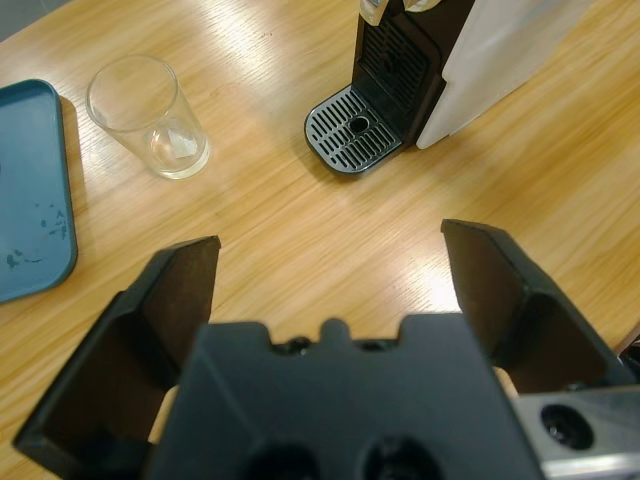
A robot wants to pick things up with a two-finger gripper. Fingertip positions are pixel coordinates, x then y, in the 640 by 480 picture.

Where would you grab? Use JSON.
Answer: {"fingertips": [[101, 140], [189, 82]]}

